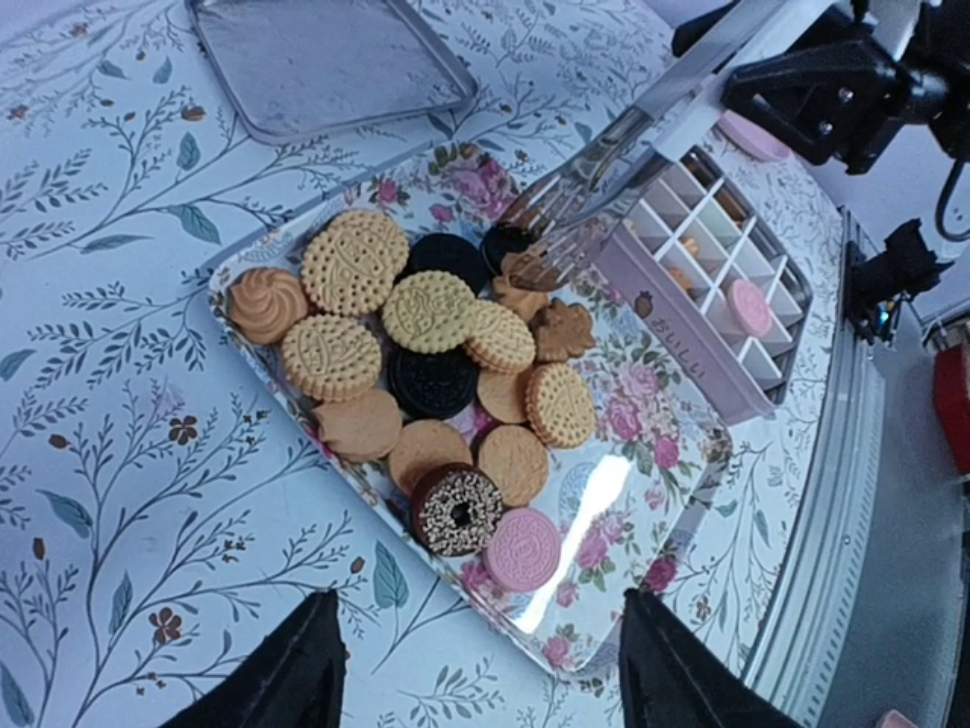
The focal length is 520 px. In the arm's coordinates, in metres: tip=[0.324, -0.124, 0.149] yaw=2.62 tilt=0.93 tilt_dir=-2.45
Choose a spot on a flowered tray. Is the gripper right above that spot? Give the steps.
Flowered tray: pixel (617, 492)
Spot straight below the gripper: (347, 584)
Error right in the image ≈ 0.156 m
Error up in the image ≈ 0.052 m
Image right, in the arm's axes = (cos(yaw), sin(yaw)) = (cos(2.62), sin(2.62)) = (-0.867, 0.498)
Image up, in the arm's axes = (-sin(yaw), cos(yaw)) = (-0.498, -0.867)
Move = error right · image right + error up · image up = 0.156 · (-0.867, 0.498) + 0.052 · (-0.498, -0.867) = (-0.161, 0.033) m
Goal = tip + move = (0.324, -0.124) + (-0.161, 0.033) = (0.163, -0.091) m
Distance to move = √((-0.161)² + 0.033²) = 0.164 m
Lined up (within 0.02 m)? 0.164 ≥ 0.02, so no
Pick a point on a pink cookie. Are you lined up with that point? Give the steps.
Pink cookie: pixel (523, 546)
Spot straight below the gripper: (347, 584)
Error right in the image ≈ 0.088 m
Error up in the image ≈ 0.020 m
Image right, in the arm's axes = (cos(yaw), sin(yaw)) = (cos(2.62), sin(2.62)) = (-0.867, 0.498)
Image up, in the arm's axes = (-sin(yaw), cos(yaw)) = (-0.498, -0.867)
Move = error right · image right + error up · image up = 0.088 · (-0.867, 0.498) + 0.020 · (-0.498, -0.867) = (-0.086, 0.026) m
Goal = tip + move = (0.324, -0.124) + (-0.086, 0.026) = (0.238, -0.098) m
Distance to move = √((-0.086)² + 0.026²) = 0.090 m
Lined up (within 0.02 m)? 0.090 ≥ 0.02, so no
